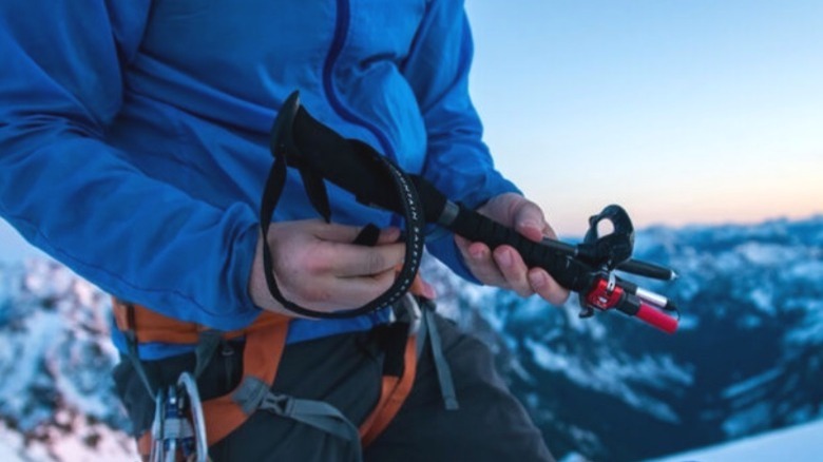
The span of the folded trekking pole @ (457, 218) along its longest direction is 0.336 m.
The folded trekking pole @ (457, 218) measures 0.091 m across.
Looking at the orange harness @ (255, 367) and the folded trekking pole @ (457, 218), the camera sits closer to the folded trekking pole.
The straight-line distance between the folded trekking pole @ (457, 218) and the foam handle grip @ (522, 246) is 0.063 m.
